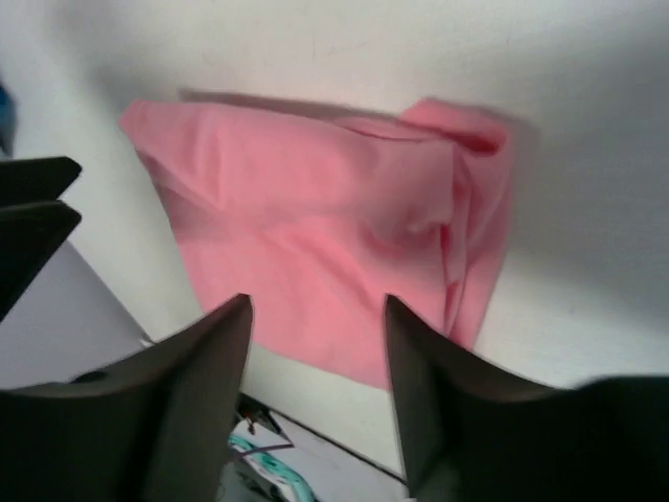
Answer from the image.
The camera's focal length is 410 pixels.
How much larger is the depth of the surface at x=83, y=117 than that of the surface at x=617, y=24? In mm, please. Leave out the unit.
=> 241
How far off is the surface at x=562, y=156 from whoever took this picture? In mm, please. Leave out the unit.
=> 144
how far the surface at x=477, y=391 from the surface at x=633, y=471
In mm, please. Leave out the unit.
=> 33
